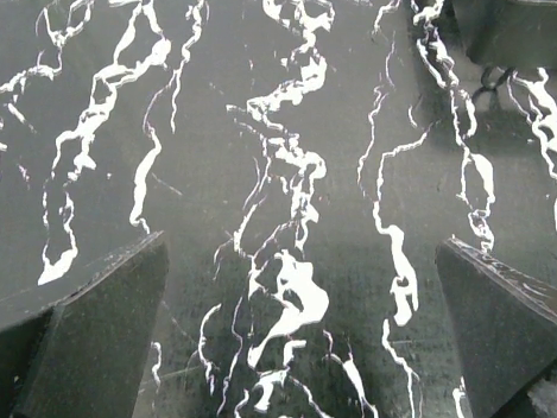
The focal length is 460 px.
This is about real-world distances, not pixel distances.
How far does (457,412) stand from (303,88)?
0.204 meters

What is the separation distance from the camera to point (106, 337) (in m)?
0.106

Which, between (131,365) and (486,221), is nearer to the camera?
(131,365)

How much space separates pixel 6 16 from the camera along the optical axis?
0.337 metres

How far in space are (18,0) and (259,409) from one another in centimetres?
33.2

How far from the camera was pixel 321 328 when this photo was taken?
22.5 centimetres

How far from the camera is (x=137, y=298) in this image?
125 mm

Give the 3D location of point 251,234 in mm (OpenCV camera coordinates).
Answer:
(-14, 13, 250)

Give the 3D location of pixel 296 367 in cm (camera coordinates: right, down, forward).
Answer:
(0.9, 7.3, 21.7)

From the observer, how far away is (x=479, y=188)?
25.8 cm

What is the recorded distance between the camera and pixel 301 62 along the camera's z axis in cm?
30.8

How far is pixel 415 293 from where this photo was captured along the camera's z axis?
231mm

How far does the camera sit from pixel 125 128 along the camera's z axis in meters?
0.287

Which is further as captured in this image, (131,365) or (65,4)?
(65,4)

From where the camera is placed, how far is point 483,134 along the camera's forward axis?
275mm

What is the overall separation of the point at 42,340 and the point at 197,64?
0.258m

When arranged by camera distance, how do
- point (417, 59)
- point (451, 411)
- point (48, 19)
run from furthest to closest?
point (48, 19) > point (417, 59) > point (451, 411)

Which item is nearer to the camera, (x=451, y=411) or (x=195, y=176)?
(x=451, y=411)

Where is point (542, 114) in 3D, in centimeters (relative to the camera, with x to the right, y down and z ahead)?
(16.9, -6.0, 28.1)

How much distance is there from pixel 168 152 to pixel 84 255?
0.241 ft

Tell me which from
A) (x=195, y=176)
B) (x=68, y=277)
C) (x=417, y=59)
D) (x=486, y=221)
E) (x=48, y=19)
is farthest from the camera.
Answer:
(x=48, y=19)

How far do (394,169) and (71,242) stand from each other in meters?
0.182

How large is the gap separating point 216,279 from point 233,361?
41mm
